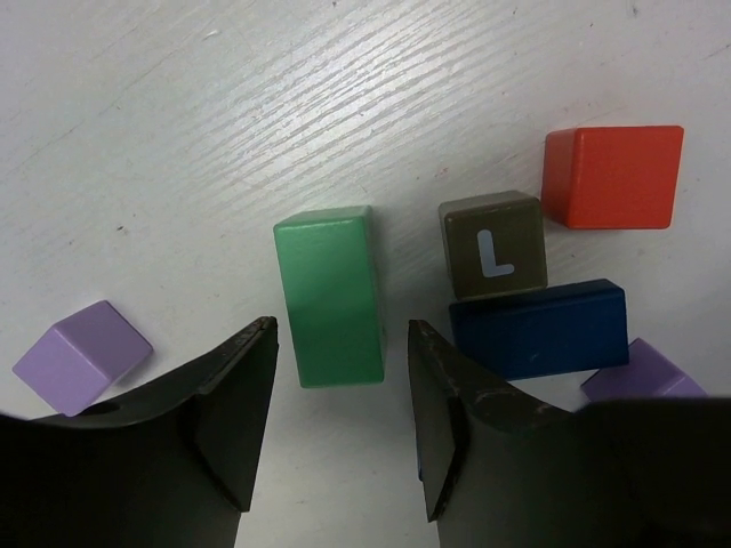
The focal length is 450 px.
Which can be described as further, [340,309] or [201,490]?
[340,309]

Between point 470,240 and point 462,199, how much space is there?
0.094 ft

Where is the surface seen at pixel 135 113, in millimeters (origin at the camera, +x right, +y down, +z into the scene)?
(-83, -62, 167)

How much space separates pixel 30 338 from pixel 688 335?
0.898 feet

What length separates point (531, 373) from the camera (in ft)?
0.54

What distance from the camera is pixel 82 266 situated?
7.33 inches

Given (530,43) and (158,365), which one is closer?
(530,43)

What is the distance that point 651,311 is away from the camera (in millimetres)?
168

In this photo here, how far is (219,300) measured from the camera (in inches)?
7.25

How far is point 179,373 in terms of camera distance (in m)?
0.10

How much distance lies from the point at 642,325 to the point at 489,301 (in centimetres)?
6.0

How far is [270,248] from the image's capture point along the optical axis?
176 millimetres

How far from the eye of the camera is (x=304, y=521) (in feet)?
0.69

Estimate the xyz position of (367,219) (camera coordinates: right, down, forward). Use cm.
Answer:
(0.3, -1.9, 14.9)

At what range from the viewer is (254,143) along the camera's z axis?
16.6 centimetres

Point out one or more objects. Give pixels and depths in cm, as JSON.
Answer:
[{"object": "blue bar", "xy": [539, 329], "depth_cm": 16.0}, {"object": "green bar", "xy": [328, 297], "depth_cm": 14.8}, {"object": "red cube", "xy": [611, 177], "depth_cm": 13.0}]

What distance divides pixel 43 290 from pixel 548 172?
0.21 meters
